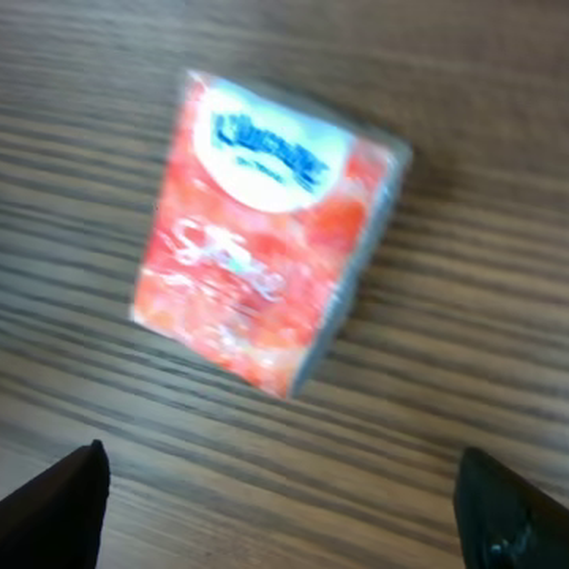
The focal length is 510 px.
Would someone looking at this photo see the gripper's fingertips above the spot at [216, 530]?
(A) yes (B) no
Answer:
A
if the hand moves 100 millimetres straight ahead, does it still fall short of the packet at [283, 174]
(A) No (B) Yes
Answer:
A
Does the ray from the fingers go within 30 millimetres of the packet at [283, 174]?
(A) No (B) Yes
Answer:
A
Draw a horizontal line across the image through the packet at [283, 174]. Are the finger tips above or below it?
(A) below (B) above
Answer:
A
